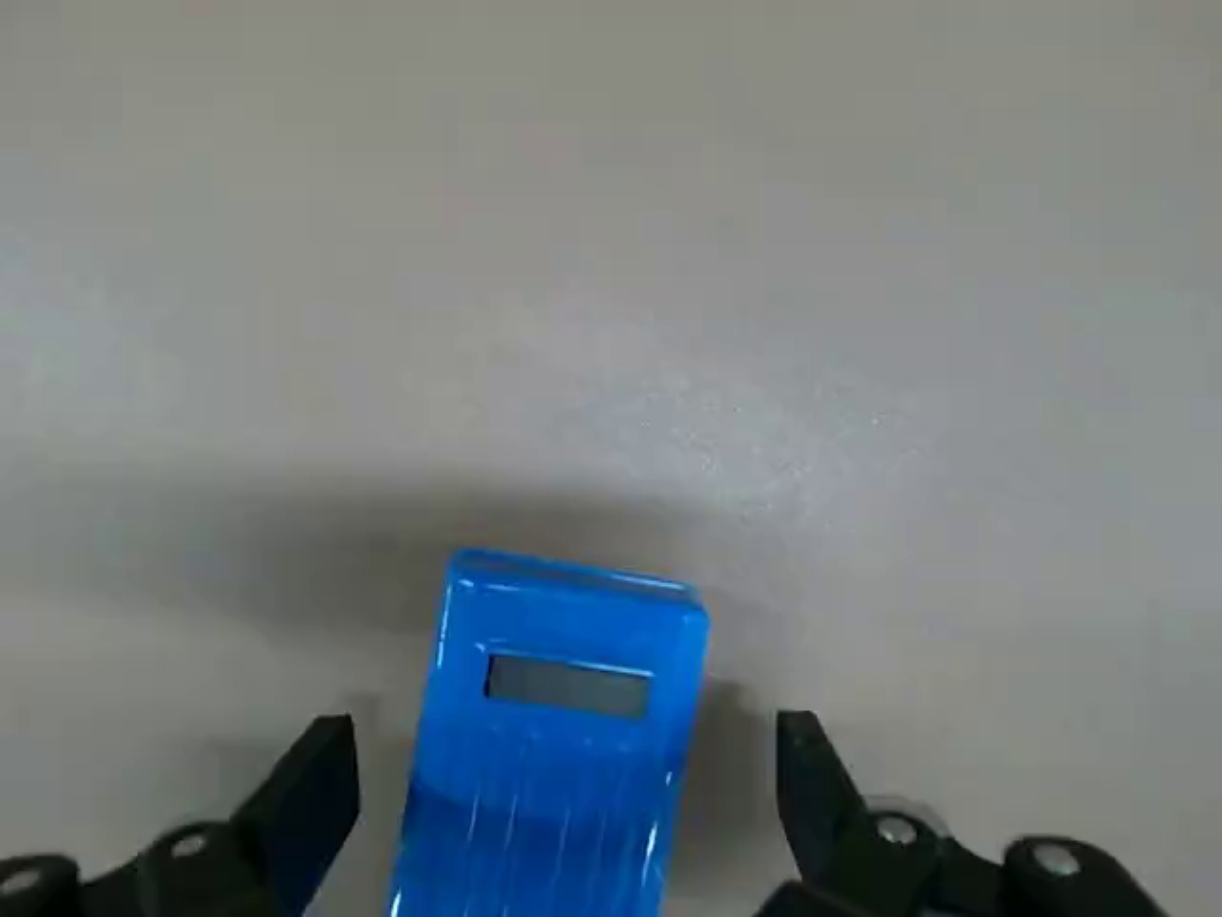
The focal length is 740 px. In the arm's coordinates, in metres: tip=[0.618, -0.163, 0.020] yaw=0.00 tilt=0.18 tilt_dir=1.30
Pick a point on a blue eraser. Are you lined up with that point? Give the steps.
Blue eraser: pixel (554, 719)
Where the gripper would land: (573, 720)
Gap right in the image ≈ -0.003 m
Gap up in the image ≈ 0.005 m
Image right, in the arm's axes = (cos(yaw), sin(yaw)) = (cos(0.00), sin(0.00)) = (1.000, 0.000)
Image up, in the arm's axes = (-sin(yaw), cos(yaw)) = (0.000, 1.000)
Move = gap right × image right + gap up × image up = -0.003 × (1.000, 0.000) + 0.005 × (0.000, 1.000) = (-0.003, 0.005) m
New position = tip + move = (0.618, -0.163) + (-0.003, 0.005) = (0.615, -0.158) m
Distance to move = √((-0.003)² + 0.005²) = 0.006 m
Lined up (within 0.02 m)? 0.006 < 0.02, so yes
